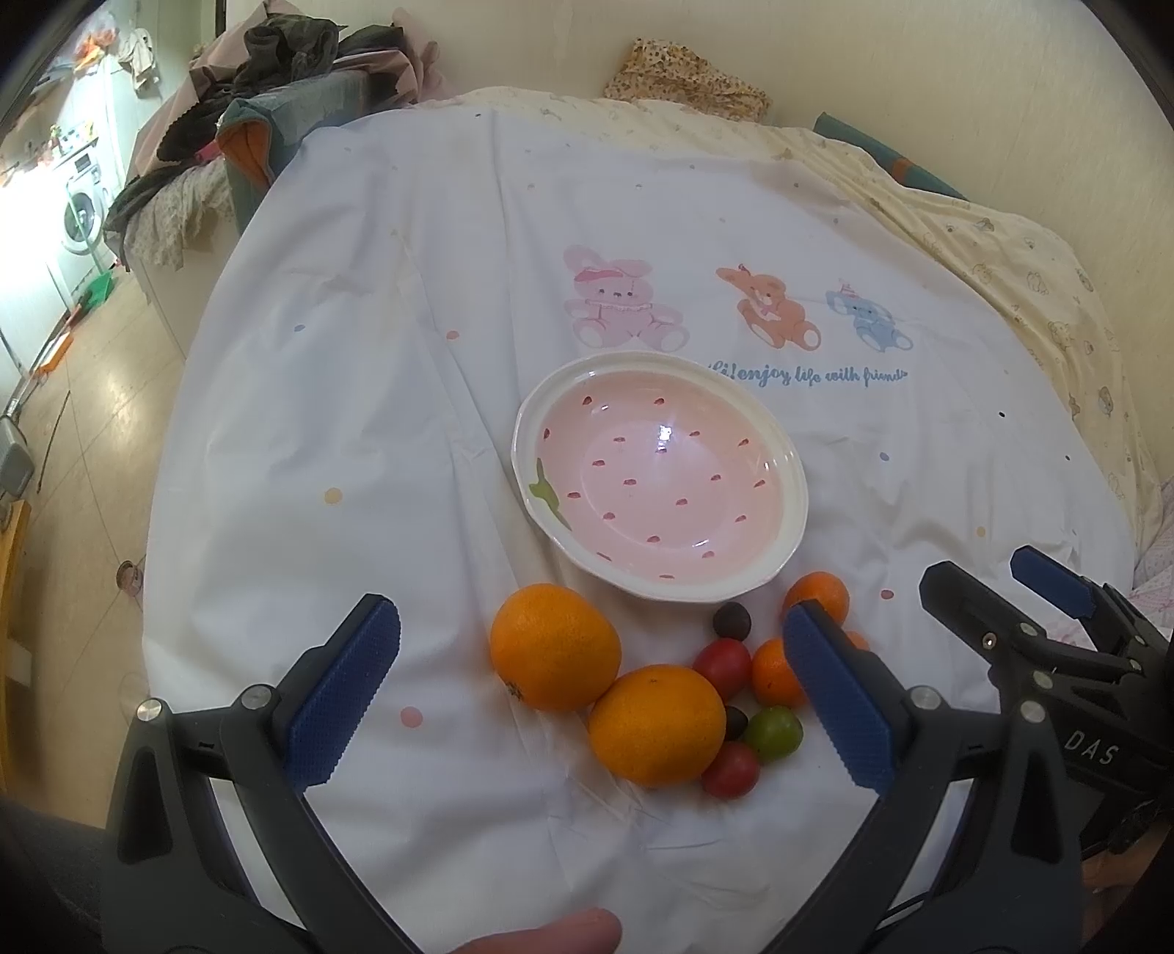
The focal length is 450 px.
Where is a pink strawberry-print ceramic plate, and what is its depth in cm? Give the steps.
Position in the image: (662, 478)
Endpoints: (521, 407), (797, 545)
Size in pixels = √((797 − 521)² + (545 − 407)²) = 309 px
True size ≈ 19.7 cm
Depth = focal length × true size ÷ size in pixels = 450 × 19.7 ÷ 309 = 28.7 cm
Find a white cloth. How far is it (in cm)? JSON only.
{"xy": [385, 316], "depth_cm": 32.4}
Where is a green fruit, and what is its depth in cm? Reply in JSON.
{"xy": [772, 733], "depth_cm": 18.7}
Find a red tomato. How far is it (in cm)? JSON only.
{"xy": [723, 660], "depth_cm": 21.6}
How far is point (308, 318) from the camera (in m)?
0.31
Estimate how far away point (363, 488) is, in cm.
23.0
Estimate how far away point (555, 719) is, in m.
0.19
